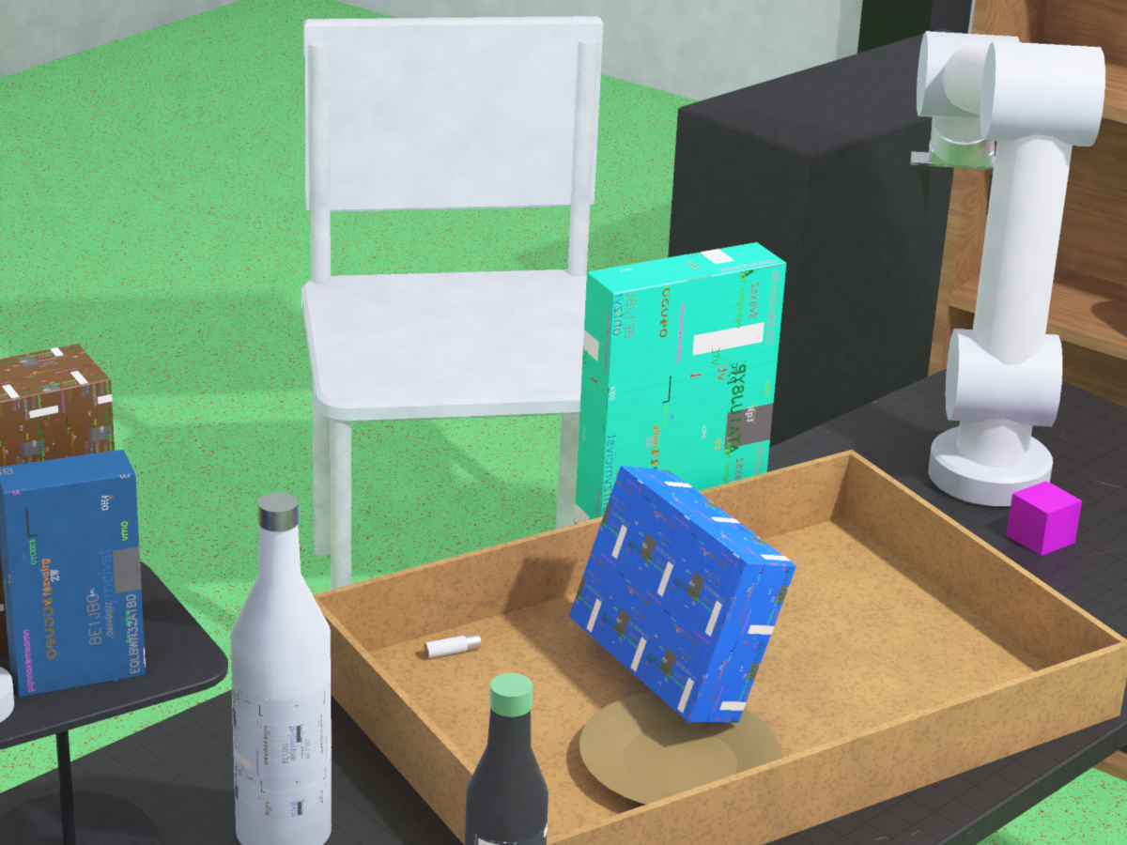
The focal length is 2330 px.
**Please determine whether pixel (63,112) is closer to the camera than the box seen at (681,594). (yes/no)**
No.

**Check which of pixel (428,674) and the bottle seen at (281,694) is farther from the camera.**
Pixel (428,674).

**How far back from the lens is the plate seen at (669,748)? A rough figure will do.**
Approximately 2.0 m.

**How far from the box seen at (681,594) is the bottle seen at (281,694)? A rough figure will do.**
Approximately 0.4 m.

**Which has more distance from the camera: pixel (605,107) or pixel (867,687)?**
Pixel (605,107).

